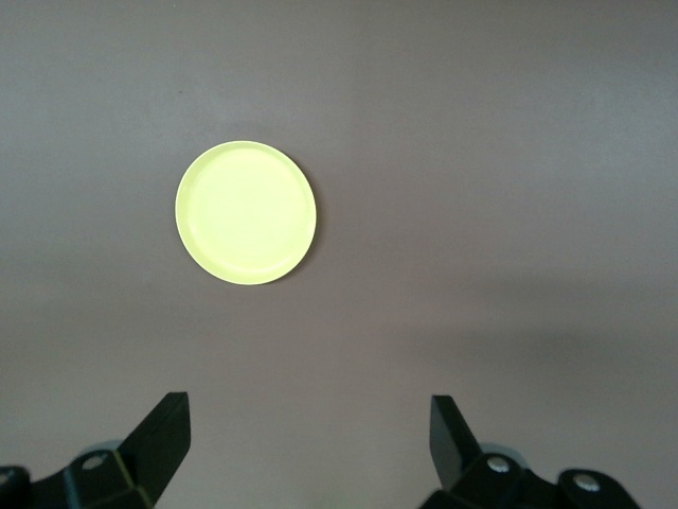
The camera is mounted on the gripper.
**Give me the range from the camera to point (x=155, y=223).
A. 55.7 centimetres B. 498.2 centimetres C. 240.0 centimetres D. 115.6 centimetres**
A

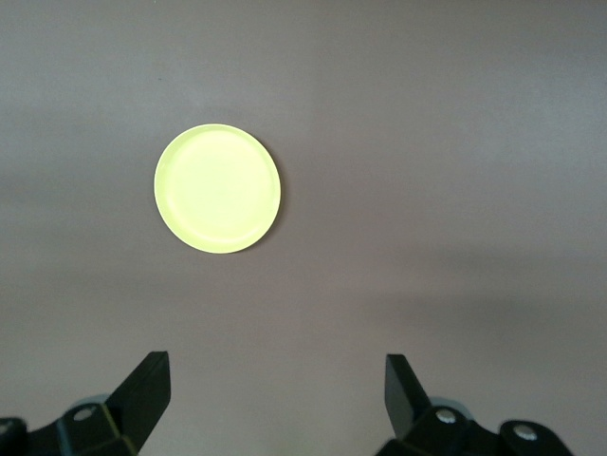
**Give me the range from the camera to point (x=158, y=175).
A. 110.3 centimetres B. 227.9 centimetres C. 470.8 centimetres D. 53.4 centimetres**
D

